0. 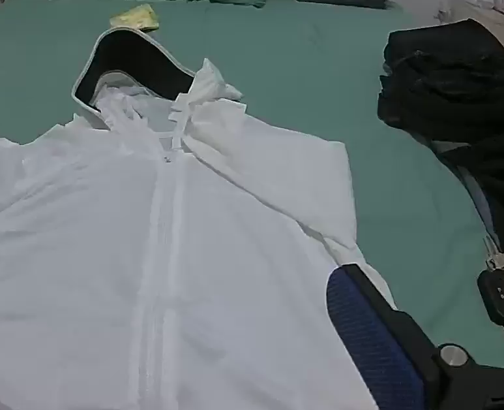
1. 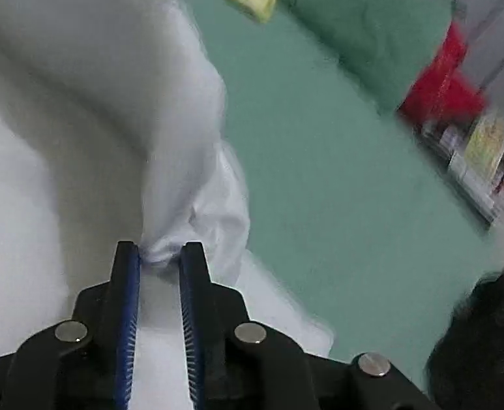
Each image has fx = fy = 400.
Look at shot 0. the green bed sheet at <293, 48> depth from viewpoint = 83.6 cm.
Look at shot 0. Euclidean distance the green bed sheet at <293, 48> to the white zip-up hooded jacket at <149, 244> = 62.3 cm.
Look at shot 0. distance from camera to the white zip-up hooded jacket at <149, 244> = 37.8 cm.
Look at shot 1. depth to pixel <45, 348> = 6.8 cm.
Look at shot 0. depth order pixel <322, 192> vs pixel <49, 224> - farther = Pixel <322, 192>.
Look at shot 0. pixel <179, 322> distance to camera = 31.6 cm.
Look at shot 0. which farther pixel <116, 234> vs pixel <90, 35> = Pixel <90, 35>.
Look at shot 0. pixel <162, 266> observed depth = 35.9 cm.
